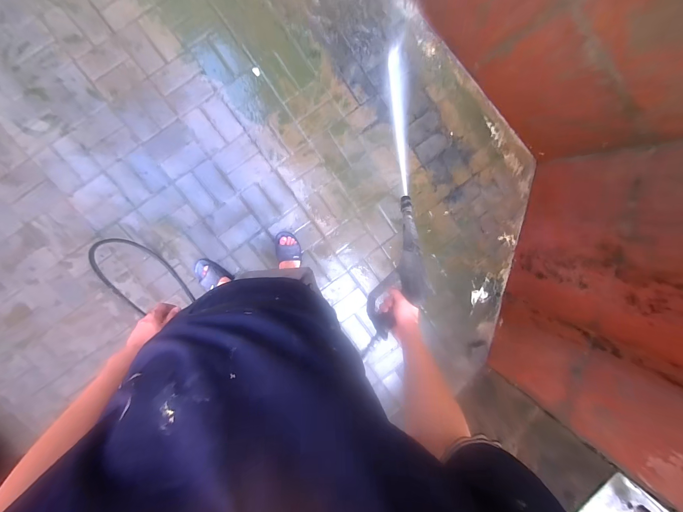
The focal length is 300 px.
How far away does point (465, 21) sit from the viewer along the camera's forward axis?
1416mm

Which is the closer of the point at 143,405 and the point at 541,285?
the point at 143,405

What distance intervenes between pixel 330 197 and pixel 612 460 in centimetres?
168.3

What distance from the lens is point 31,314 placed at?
4.882 ft

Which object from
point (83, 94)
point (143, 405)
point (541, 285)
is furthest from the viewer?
point (541, 285)

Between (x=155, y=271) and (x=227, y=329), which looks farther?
(x=155, y=271)

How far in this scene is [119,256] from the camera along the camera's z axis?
1.488m

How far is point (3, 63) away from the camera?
1.296 m

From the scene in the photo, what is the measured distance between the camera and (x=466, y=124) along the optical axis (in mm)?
1643

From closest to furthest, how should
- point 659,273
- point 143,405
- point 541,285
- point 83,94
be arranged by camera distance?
point 143,405
point 659,273
point 83,94
point 541,285

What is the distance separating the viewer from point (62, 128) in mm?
1374

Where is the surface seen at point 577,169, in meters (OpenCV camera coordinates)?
(1.192, -0.439, 1.509)

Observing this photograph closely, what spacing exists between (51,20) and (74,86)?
30.2cm

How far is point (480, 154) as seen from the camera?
5.449 ft

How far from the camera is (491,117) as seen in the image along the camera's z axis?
168.1 cm

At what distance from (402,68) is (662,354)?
1634 mm

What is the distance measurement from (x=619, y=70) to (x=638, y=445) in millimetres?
1438

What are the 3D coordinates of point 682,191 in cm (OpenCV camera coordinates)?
(131.5, -24.8, 115.2)

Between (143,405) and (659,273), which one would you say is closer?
(143,405)

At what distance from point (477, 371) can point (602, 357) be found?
0.791 m

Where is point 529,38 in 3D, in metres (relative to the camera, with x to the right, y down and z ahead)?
(0.797, -0.925, 1.269)

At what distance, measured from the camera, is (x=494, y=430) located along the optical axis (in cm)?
145.6

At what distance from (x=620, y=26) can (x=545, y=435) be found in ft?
5.459
